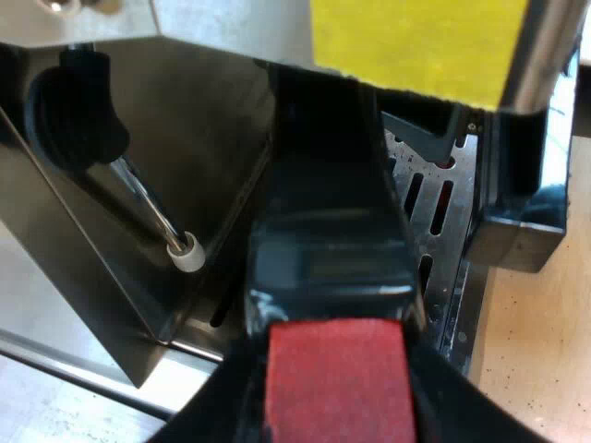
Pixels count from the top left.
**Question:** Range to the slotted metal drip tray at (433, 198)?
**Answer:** 28.0 centimeters

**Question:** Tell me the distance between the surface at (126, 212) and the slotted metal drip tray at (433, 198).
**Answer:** 15.4 centimeters

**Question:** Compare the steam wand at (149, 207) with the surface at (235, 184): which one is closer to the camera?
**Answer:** The steam wand at (149, 207)

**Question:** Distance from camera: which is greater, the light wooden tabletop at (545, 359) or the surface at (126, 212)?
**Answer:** The light wooden tabletop at (545, 359)

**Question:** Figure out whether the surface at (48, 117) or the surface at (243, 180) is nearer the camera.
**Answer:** The surface at (48, 117)

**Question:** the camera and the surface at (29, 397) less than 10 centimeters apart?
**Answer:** No

